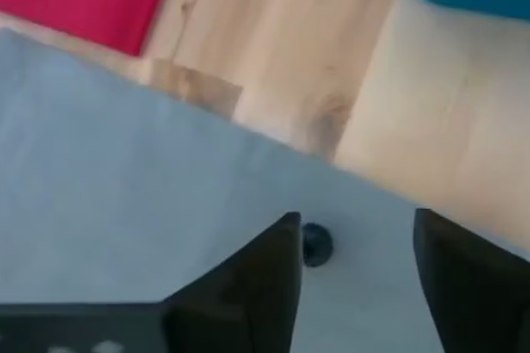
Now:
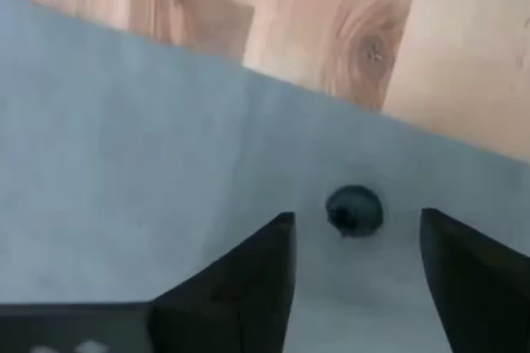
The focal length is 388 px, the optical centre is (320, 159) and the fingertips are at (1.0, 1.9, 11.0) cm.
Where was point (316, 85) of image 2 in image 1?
[286, 146]
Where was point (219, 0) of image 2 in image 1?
[218, 80]
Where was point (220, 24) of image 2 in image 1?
[216, 98]
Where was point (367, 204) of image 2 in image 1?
[323, 239]
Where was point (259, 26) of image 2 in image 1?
[247, 100]
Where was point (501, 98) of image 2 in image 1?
[424, 166]
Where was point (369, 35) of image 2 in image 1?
[326, 114]
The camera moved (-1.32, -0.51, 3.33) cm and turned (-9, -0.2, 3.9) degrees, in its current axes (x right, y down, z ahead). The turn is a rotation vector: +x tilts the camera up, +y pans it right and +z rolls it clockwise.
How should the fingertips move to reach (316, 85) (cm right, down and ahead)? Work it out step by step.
Match in image 1: (286, 146)
Lens distortion: small
With the camera's turn undone = (286, 146) rotated by (9, 0.2, -3.9) degrees = (284, 87)
Disparity in x = 284 - 316 = -32 px
Pixels from centre = 284 - 320 = -36 px
Depth = (focal length * move right - pixels from centre * move ahead) / disparity = (388 * (-1.32) - (-36) * 3.33) / (-32) = (-512.16 - (-119.88)) / (-32) = -392.28 / (-32) = 12.3 cm
Right of the camera = (x - centre x) * depth / focal length = (316 - 320) * 12.3 / 388 = -0.1 cm
Down from the camera = (y - centre y) * depth / focal length = (85 - 159) * 12.3 / 388 = -2.3 cm
Offset = (right, down, depth) - fingertips = (-0.1, -2.3, 12.3) - (1.0, 1.9, 11.0) = (-1.1, -4.2, 1.3) cm
Between the fingers? no
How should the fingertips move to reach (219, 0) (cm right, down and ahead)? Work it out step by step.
Match in image 1: (218, 80)
Lens distortion: small
With the camera's turn undone = (218, 80) rotated by (9, 0.2, -3.9) degrees = (207, 22)
Disparity in y = 22 - 0 = 22 px
Pixels from centre = 22 - 159 = -137 px
Depth = (focal length * move down - pixels from centre * move ahead) / disparity = (388 * (-0.51) - (-137) * 3.33) / 22 = (-197.88 - (-456.21)) / 22 = 258.33 / 22 = 11.7 cm
Right of the camera = (x - centre x) * depth / focal length = (219 - 320) * 11.7 / 388 = -3.0 cm
Down from the camera = (y - centre y) * depth / focal length = (0 - 159) * 11.7 / 388 = -4.8 cm
Offset = (right, down, depth) - fingertips = (-3.0, -4.8, 11.7) - (1.0, 1.9, 11.0) = (-4.0, -6.7, 0.7) cm
Between the fingers? no
